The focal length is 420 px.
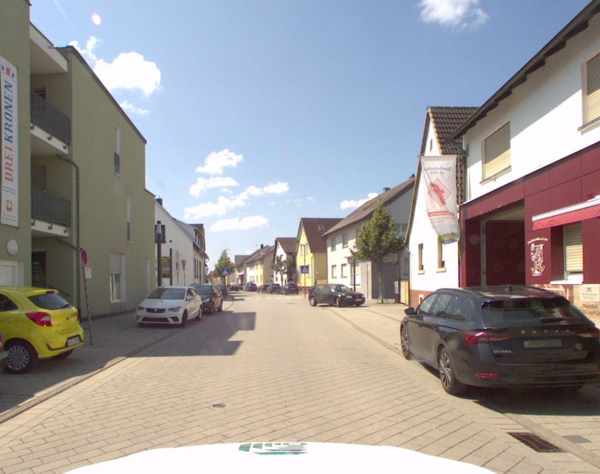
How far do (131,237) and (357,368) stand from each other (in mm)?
16727

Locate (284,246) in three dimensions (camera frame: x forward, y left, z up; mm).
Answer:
(68071, 2788, -1684)

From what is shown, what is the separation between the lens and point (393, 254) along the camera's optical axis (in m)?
29.0

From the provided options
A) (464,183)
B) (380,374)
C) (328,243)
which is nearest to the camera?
(380,374)

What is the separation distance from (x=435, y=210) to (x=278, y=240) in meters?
55.8

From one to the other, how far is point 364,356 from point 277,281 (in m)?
63.6

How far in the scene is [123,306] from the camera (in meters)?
19.3

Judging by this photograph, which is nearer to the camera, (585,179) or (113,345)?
(585,179)

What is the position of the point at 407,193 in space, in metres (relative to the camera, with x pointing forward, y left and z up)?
(36.05, -8.62, 3.33)

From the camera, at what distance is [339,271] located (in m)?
43.6

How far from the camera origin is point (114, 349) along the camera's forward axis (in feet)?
30.9

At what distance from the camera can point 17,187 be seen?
11992mm

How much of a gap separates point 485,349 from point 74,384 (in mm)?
5994

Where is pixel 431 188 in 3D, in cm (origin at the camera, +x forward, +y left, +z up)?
(1494, -436, 155)

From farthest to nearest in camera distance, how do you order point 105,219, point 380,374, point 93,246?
point 105,219 → point 93,246 → point 380,374

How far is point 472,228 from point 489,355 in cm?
1030

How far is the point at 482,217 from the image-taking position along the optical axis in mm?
14567

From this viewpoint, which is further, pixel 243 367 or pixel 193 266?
pixel 193 266

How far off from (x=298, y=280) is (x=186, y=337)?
154 feet

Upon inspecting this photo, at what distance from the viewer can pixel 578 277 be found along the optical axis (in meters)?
9.46

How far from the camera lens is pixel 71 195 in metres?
15.2

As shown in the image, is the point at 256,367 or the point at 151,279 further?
the point at 151,279

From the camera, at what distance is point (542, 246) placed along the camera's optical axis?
33.7ft
